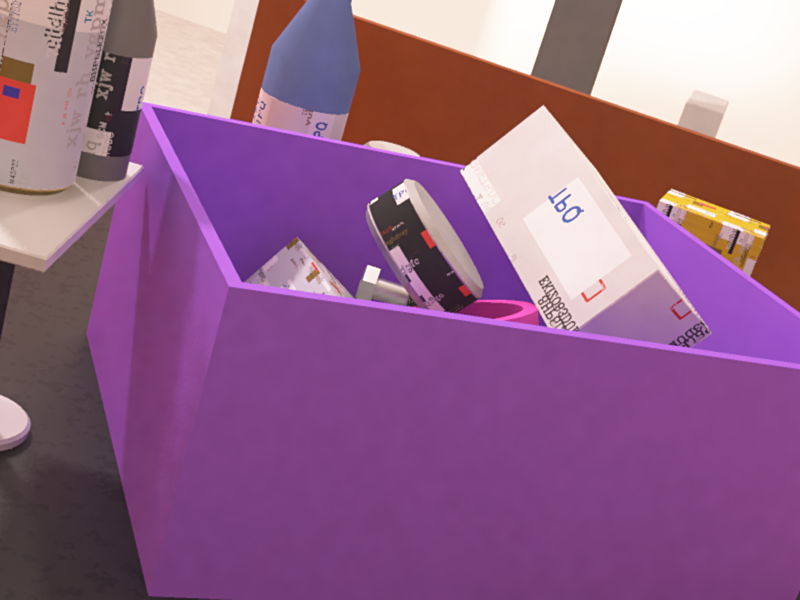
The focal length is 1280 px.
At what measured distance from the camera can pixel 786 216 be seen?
1424mm

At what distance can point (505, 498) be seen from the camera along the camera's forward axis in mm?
682

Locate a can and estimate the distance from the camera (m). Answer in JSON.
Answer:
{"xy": [423, 249], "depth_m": 0.735}

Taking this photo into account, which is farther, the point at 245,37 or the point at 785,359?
the point at 245,37

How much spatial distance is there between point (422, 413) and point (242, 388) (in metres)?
0.095

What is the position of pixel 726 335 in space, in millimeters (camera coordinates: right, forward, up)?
(222, 872, -24)

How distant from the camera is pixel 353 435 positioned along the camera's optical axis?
2.080ft

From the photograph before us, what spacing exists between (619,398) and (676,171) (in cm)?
81.6

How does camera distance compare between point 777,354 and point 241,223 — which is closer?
point 777,354

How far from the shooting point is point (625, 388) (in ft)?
2.218

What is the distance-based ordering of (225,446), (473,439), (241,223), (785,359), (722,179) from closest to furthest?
(225,446) < (473,439) < (785,359) < (241,223) < (722,179)

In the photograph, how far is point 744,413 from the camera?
0.710 metres

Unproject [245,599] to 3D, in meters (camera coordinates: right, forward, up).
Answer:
(-0.079, 0.655, -0.153)

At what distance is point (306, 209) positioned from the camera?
0.897 metres

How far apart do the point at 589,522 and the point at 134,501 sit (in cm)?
24.9

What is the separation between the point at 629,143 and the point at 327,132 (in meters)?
0.509

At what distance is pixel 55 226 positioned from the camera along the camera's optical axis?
0.640 m

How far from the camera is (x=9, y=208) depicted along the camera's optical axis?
64.5 cm
